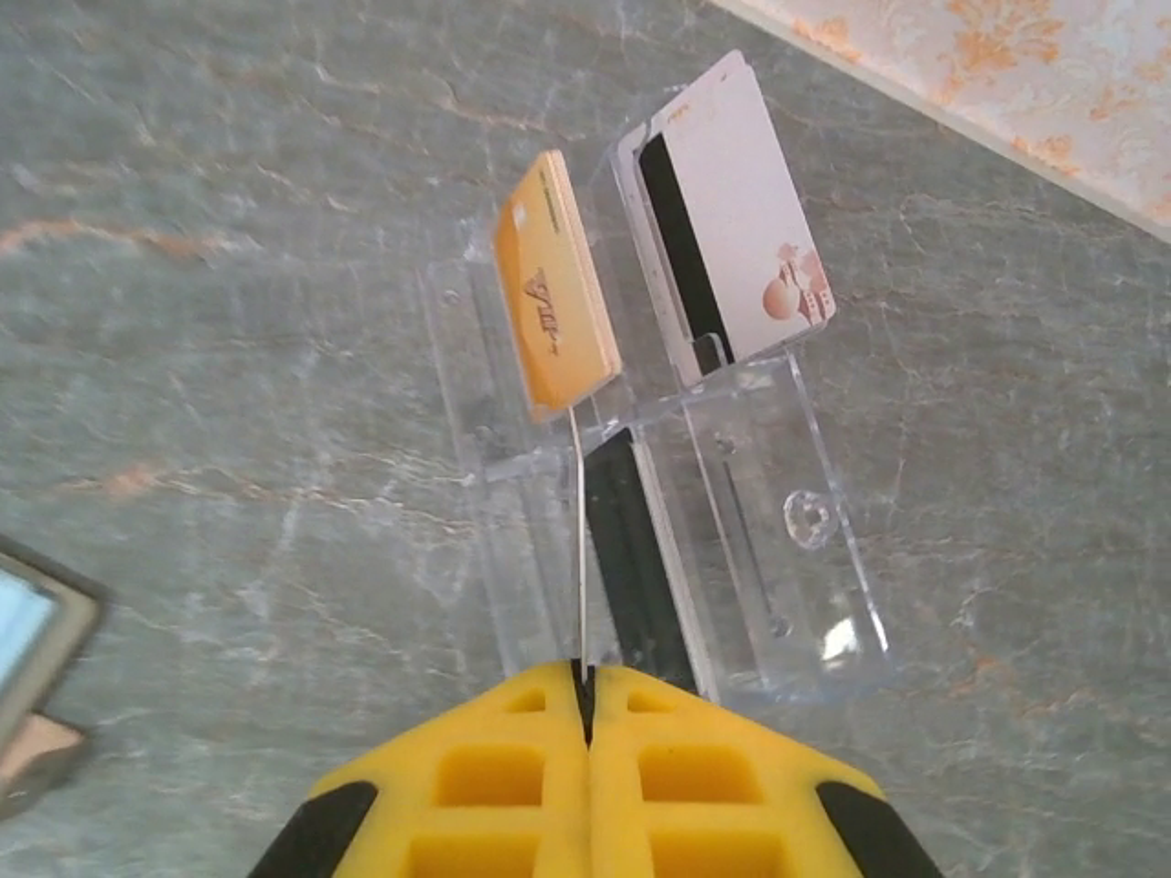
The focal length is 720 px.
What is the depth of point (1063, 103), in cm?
37.4
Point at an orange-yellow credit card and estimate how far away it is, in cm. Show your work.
Location: (562, 333)
Endpoints: (527, 172), (578, 401)
Apparent size = √((578 − 527)² + (401 − 172)²) = 235 px
Actual size ≈ 8.7 cm
Distance from the camera = focal length × actual size ÷ apparent size = 720 × 8.7 ÷ 235 = 26.7 cm
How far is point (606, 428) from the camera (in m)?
0.252
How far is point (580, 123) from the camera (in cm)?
34.3
